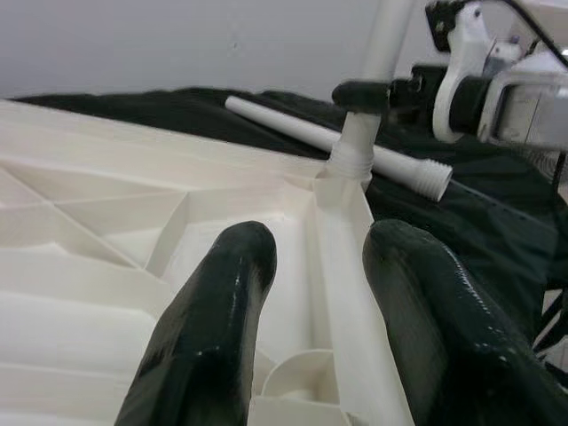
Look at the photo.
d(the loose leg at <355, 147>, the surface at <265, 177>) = 4.3in
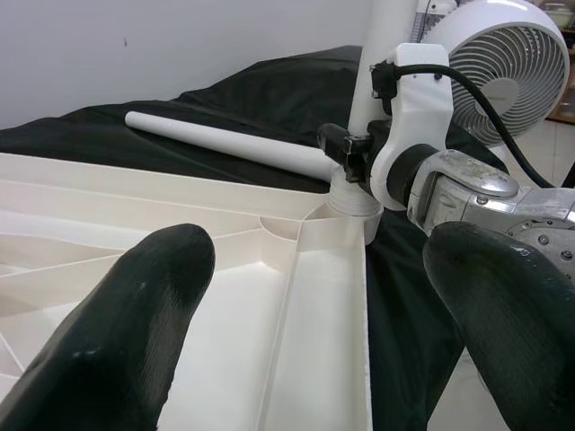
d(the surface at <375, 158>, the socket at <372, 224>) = 3.3in
